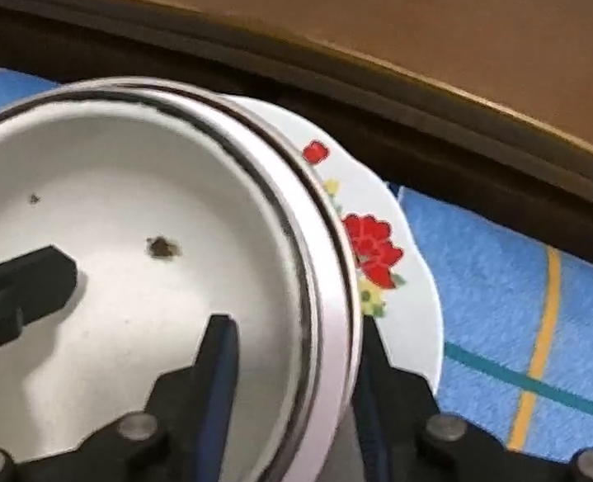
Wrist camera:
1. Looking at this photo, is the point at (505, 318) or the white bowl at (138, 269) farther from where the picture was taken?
the point at (505, 318)
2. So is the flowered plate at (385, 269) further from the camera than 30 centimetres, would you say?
nope
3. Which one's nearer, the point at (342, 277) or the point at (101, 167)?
the point at (342, 277)
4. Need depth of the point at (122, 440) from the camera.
~7.5 centimetres
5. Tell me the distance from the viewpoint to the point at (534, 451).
~16.1 centimetres
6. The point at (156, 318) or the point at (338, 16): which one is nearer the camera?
the point at (156, 318)
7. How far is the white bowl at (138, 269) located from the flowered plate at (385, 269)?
~7.5 centimetres
